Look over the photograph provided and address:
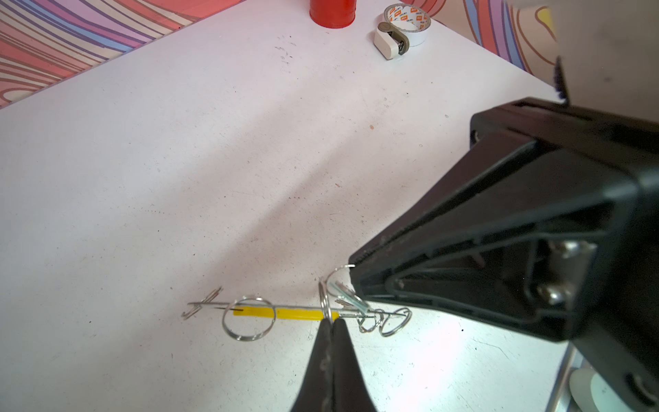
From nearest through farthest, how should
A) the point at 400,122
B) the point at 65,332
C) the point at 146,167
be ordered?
1. the point at 65,332
2. the point at 146,167
3. the point at 400,122

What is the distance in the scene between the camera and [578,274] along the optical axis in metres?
0.070

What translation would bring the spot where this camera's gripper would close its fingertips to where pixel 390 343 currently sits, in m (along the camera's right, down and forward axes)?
(0.060, 0.082, 0.137)

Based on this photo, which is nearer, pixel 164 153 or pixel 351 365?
pixel 351 365

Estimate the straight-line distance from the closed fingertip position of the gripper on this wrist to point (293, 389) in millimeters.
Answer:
163

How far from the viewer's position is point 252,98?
360mm

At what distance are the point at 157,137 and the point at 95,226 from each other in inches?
4.96

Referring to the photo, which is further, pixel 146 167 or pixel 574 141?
pixel 146 167

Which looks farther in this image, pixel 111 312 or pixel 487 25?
pixel 487 25

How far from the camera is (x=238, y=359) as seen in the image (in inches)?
8.56

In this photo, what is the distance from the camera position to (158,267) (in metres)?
0.247

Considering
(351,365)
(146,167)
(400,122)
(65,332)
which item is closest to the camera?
(351,365)

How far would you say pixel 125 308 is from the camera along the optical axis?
0.229 meters

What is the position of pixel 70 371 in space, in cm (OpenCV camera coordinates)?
(-23.3, 14.1, 20.6)

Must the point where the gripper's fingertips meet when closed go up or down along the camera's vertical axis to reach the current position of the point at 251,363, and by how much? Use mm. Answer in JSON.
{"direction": "down", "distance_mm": 91}

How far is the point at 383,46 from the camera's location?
1.354 ft

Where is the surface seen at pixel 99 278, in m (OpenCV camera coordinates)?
(-0.242, 0.074, 0.239)

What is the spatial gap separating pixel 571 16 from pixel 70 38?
1.925 ft

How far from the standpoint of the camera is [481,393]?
21.9cm

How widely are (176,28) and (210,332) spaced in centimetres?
51.6

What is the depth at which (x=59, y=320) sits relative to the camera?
221mm

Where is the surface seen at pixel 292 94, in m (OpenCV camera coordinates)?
(-0.063, -0.161, 0.368)

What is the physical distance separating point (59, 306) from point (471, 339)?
1.354 feet

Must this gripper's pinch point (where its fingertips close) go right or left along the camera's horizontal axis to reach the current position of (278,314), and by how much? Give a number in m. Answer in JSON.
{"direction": "left", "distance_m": 0.053}

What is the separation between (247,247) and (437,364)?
22.7cm

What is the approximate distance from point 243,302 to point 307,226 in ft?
0.332

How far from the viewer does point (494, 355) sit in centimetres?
23.3
